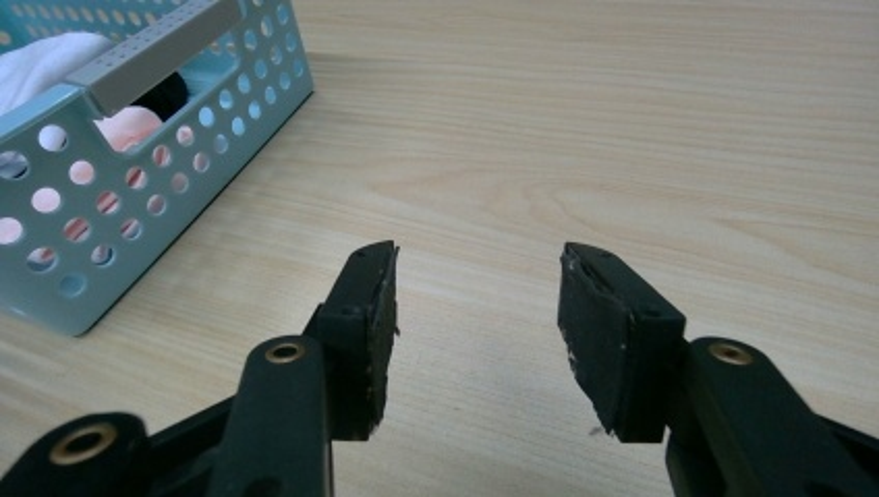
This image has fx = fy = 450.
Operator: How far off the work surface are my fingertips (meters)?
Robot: 0.057
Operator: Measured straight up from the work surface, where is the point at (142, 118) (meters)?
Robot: 0.029
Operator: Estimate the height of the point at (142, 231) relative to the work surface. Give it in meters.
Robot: 0.018
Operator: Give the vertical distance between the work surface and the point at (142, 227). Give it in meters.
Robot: 0.019
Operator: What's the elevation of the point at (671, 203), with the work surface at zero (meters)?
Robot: 0.000
